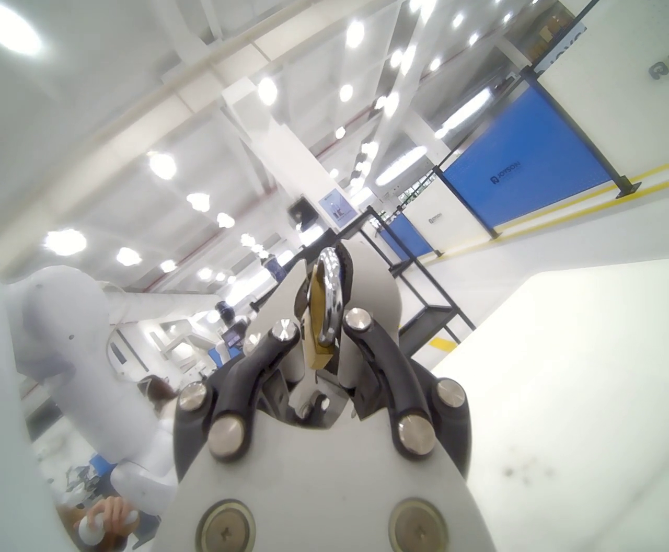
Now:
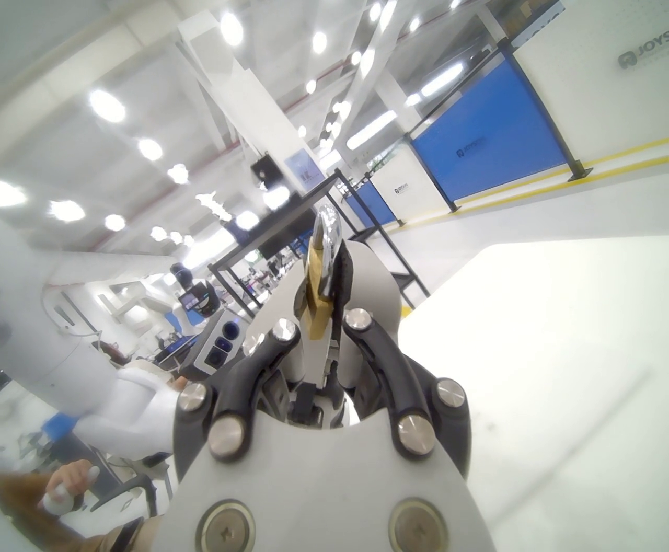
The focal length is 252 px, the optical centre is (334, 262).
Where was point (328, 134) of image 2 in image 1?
[359, 173]
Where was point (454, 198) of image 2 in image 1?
[494, 225]
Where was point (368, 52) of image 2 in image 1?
[392, 95]
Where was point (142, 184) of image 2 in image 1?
[192, 230]
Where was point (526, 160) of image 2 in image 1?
[566, 180]
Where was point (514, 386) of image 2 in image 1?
[573, 427]
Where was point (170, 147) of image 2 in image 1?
[216, 196]
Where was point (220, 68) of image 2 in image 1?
[258, 126]
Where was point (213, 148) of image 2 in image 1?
[254, 194]
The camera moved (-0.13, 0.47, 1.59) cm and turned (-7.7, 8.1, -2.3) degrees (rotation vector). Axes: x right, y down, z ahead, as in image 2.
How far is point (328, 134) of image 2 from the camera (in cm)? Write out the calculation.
Match in image 1: (359, 173)
Lens distortion: small
With the camera's turn undone = (359, 173) rotated by (7.7, -8.1, 2.3) degrees = (328, 134)
Shift in x = 328 − 328 = 0 px, too small to triangulate
Depth ≈ 675.4 cm
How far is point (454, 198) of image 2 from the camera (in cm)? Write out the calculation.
Match in image 1: (494, 225)
Lens distortion: small
With the camera's turn undone = (494, 225) rotated by (7.7, -8.1, 2.3) degrees = (453, 199)
Shift in x = 453 − 454 = -1 px, too small to triangulate
Depth ≈ 281.7 cm
